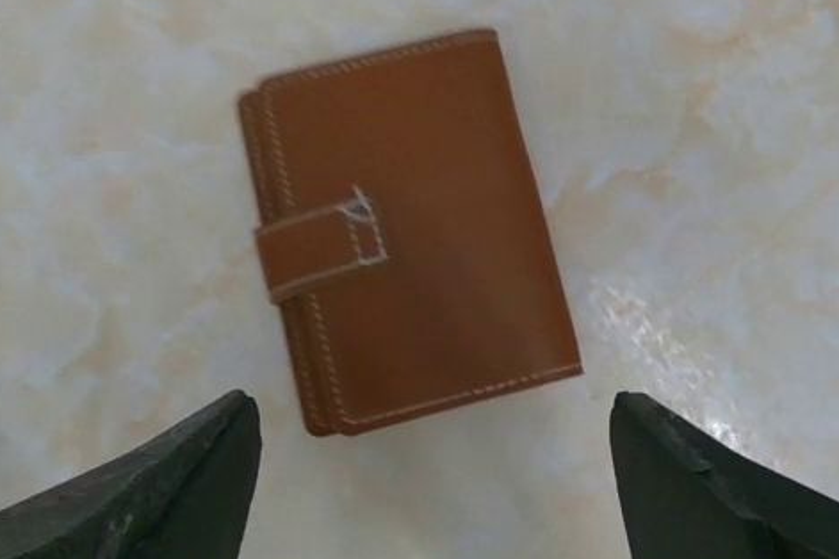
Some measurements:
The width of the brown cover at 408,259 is 7.9 cm.
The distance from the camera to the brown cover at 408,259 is 21.0 cm.
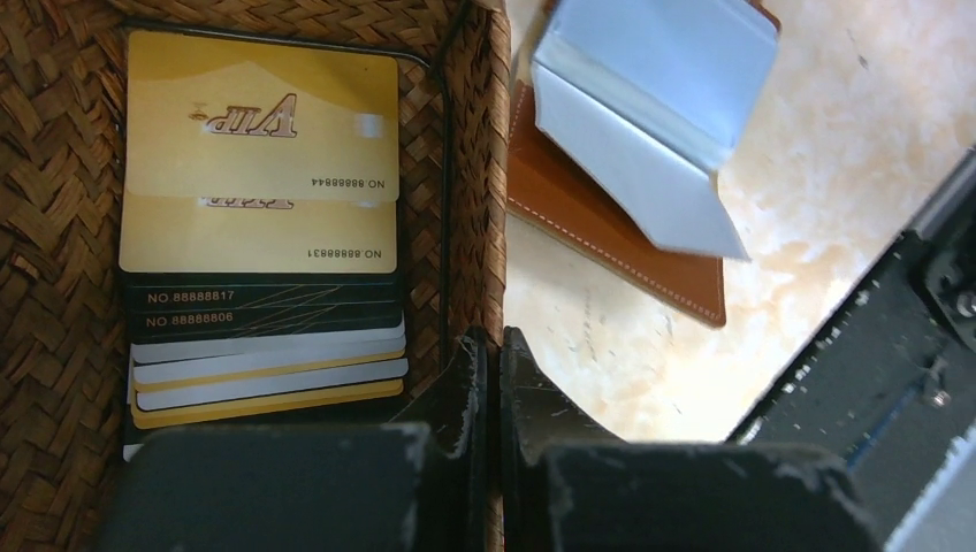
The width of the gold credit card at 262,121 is 5.1 cm.
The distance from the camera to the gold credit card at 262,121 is 16.3 cm.
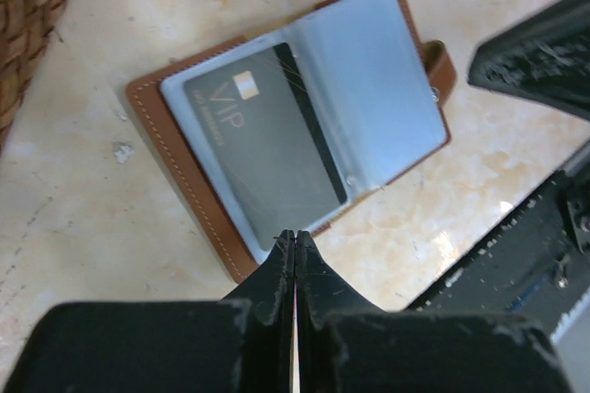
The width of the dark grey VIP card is 5.2 cm.
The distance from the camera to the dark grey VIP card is 16.2 cm.
